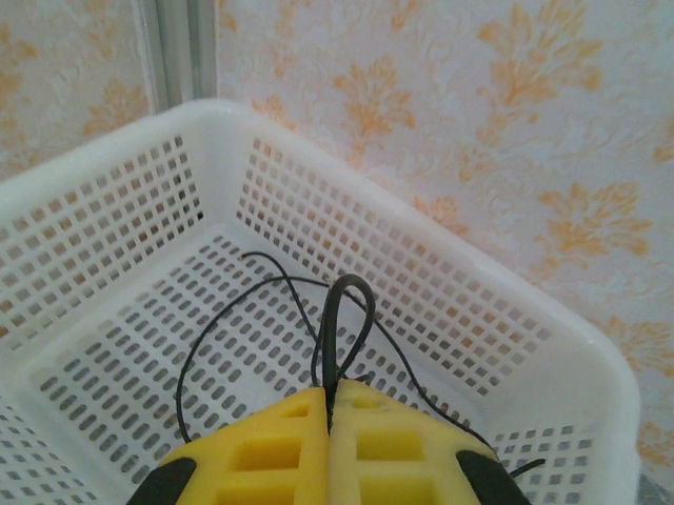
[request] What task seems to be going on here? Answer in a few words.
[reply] Moving a black cable at a basket
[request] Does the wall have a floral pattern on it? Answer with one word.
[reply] Yes
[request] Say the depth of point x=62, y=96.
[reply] about 258 mm
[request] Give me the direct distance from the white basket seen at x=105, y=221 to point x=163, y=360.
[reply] about 103 mm
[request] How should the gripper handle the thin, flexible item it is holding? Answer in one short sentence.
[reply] Keep a firm grip and lift slowly so the loose ends don't snag in the holes.
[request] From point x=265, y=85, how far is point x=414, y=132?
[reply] about 117 mm
